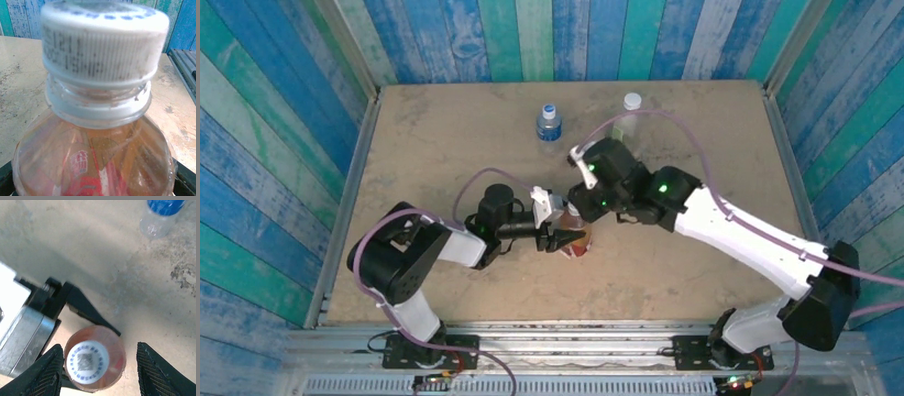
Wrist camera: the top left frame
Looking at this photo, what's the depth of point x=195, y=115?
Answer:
30.7 cm
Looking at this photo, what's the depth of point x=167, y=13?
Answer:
55.5 cm
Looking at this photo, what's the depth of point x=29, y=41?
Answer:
58.6 cm
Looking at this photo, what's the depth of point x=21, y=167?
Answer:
4.9 cm
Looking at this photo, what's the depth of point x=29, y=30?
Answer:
66.3 cm
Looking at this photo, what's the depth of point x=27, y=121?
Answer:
25.9 cm
